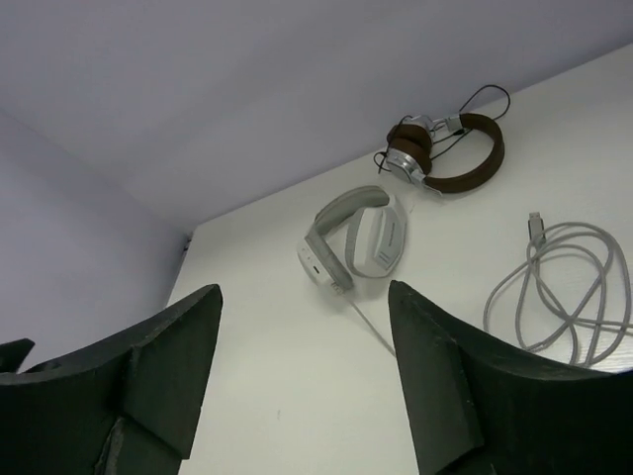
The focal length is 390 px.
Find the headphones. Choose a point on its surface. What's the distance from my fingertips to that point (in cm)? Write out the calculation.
Where the fingertips would meet: pixel (304, 291), depth ≈ 14.9 cm
Headphones: pixel (377, 232), depth ≈ 56.2 cm
Forward = object depth − fingertip depth = 56.2 − 14.9 = 41.3 cm
Right of the fingertips ≈ 9.0 cm
Down from the fingertips ≈ -3.1 cm
Total distance = √(forward² + right² + down²) = √(41.3² + 9.0² + (-3.1)²) = 42.4 cm
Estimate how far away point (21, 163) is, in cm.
83.0
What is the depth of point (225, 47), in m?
0.674
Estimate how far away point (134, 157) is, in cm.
92.3
